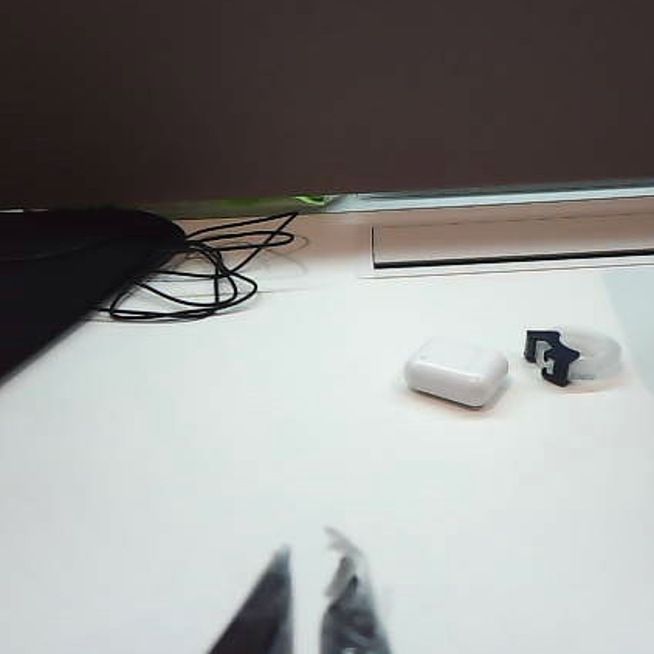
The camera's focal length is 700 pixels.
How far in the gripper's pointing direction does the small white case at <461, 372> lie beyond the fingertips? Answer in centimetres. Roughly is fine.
26 cm

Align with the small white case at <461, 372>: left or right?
right

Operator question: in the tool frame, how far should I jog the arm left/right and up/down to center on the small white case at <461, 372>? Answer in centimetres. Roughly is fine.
right by 5 cm / down by 15 cm

